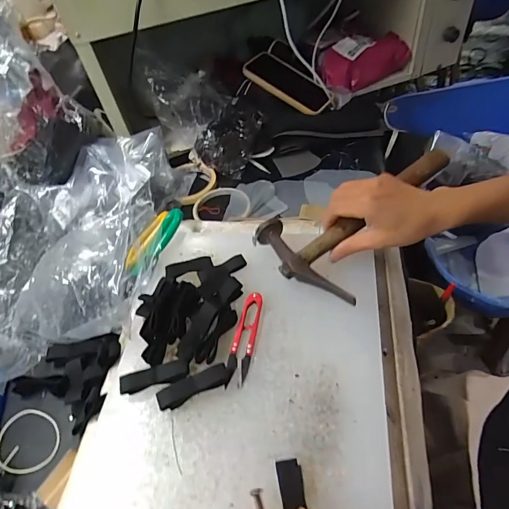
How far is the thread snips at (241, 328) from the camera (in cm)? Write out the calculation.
Opposite edges: (249, 295), (225, 388)
True size parallel to the image plane ≈ 9.8 cm
Size in the image = √((249 − 225)² + (388 − 295)²) = 96 px
Focal length ≈ 380 px
Depth = focal length × true size ÷ size in the image = 380 × 9.8 ÷ 96 = 38.8 cm
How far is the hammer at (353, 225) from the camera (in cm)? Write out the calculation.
Opposite edges: (441, 150), (342, 300)
True size parallel to the image plane ≈ 20.1 cm
Size in the image = √((441 − 342)² + (300 − 150)²) = 180 px
Depth = focal length × true size ÷ size in the image = 380 × 20.1 ÷ 180 = 42.4 cm
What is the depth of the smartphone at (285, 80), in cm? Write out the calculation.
Opposite edges: (249, 60), (325, 108)
True size parallel to the image plane ≈ 16.3 cm
Size in the image = √((325 − 249)² + (108 − 60)²) = 90 px
Depth = focal length × true size ÷ size in the image = 380 × 16.3 ÷ 90 = 68.8 cm
